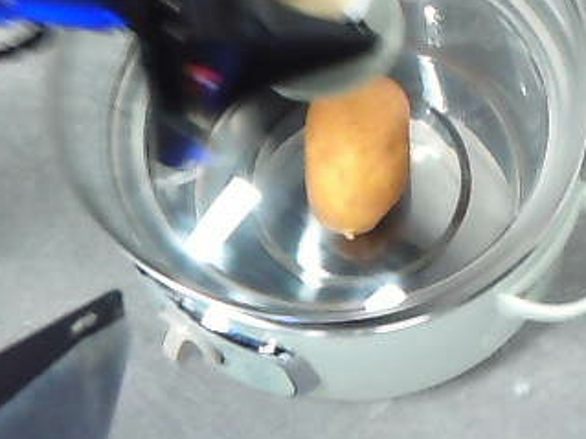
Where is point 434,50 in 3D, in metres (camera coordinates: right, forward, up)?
(0.081, 0.465, 0.097)

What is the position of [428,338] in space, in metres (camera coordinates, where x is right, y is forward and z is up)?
(0.062, 0.377, -0.054)

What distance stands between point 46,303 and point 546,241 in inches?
12.51

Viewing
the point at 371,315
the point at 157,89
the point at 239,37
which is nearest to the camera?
the point at 239,37

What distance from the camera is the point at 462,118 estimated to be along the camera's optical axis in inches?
19.00

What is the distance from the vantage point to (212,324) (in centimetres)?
38.8

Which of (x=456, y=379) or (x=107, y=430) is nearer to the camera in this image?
(x=107, y=430)

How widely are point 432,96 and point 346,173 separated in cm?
9.6

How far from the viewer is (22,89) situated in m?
0.611

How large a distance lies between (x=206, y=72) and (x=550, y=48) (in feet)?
0.594

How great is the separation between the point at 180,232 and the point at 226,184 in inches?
3.41

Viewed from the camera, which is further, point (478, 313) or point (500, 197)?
point (500, 197)

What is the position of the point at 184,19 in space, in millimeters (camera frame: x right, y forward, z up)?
(-40, 305, 74)

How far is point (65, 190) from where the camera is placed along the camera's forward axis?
0.571m

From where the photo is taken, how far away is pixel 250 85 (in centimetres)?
33.4

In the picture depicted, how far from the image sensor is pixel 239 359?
40.6 cm

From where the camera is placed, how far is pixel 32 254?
0.555m

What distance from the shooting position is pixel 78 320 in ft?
0.388

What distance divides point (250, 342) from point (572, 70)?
0.659 ft

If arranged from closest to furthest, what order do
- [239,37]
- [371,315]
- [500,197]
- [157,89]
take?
[239,37]
[157,89]
[371,315]
[500,197]

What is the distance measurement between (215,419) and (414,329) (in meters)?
0.175

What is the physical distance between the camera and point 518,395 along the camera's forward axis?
469 millimetres

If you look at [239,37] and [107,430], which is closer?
[107,430]
